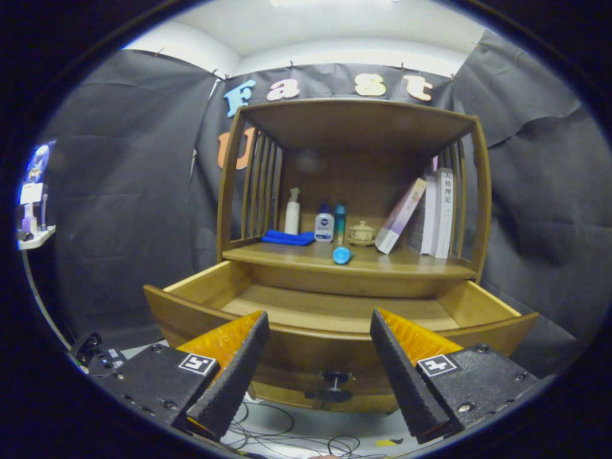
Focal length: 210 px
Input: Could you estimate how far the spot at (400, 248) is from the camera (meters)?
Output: approximately 0.594 m
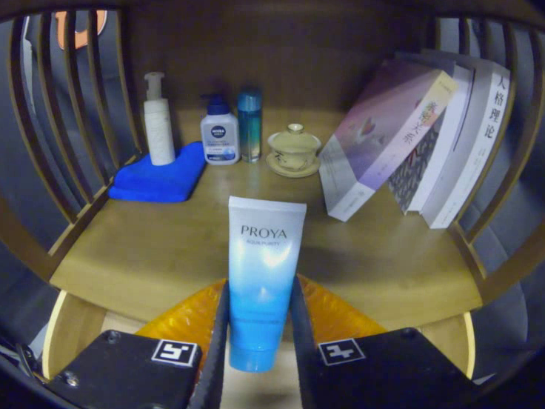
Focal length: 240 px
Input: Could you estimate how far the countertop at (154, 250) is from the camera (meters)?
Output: approximately 0.251 m
